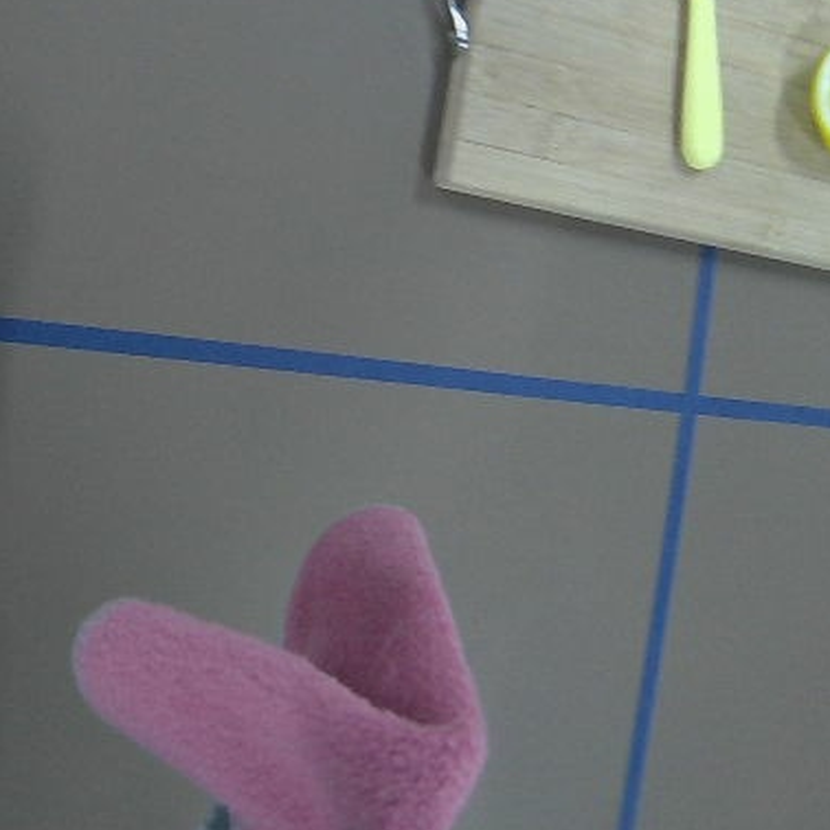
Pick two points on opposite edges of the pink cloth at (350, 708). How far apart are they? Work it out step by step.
Actual span ≈ 4.8 cm
Endpoints: (183, 770), (466, 666)
Span in pixels = √((466 − 183)² + (770 − 666)²) = 302 px
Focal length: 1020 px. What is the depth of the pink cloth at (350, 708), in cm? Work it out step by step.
Distance from the camera = focal length × actual span / span in pixels = 1020 × 4.8 / 302 = 16.2 cm
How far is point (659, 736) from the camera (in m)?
0.53
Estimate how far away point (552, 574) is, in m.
0.51
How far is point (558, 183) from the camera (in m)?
0.48
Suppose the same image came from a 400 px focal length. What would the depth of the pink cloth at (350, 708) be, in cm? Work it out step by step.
Distance from the camera = focal length × actual span / span in pixels = 400 × 4.8 / 302 = 6.4 cm
